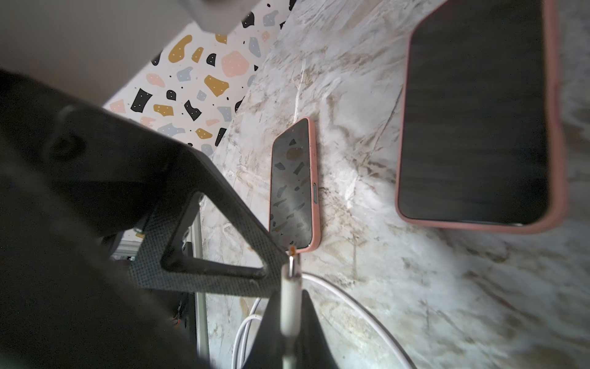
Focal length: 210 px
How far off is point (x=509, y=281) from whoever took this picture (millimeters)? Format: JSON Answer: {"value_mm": 106}
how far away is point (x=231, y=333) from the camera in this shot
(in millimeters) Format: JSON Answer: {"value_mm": 264}
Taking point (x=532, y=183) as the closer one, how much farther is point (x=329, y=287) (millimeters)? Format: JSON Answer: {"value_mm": 84}
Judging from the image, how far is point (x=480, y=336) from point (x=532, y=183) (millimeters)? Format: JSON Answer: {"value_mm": 77}
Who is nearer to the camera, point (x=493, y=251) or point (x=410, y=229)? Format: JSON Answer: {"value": "point (x=493, y=251)"}
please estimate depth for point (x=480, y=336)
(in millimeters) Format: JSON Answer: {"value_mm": 109}
